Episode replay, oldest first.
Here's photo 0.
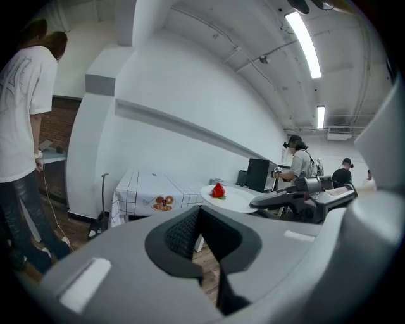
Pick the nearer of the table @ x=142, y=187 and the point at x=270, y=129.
the table @ x=142, y=187
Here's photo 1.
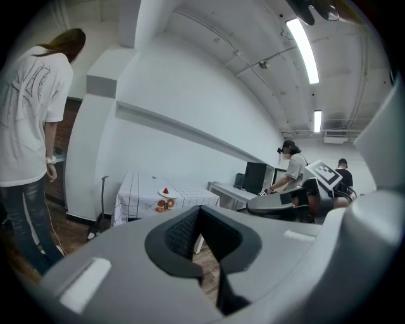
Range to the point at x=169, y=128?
about 1.19 m
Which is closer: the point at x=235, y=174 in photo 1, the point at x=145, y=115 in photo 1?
the point at x=145, y=115 in photo 1
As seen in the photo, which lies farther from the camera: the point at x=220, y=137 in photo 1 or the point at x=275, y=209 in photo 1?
the point at x=220, y=137 in photo 1
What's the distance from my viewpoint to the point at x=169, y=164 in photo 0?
about 1.22 m
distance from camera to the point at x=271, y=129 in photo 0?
about 2.60 m
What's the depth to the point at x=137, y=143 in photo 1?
about 0.99 m
